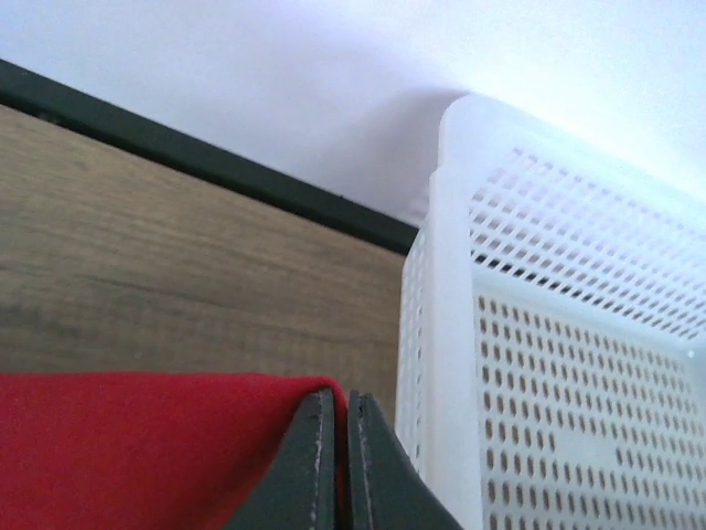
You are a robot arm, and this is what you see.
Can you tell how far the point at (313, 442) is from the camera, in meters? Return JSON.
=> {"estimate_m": 0.07}
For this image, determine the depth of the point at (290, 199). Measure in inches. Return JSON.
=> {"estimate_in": 11}
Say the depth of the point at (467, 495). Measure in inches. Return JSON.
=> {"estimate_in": 5}
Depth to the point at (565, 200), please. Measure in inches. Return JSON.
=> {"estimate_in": 10}
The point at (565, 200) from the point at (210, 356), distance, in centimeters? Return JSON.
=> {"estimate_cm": 21}
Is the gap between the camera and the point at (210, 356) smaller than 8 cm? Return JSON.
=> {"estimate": false}
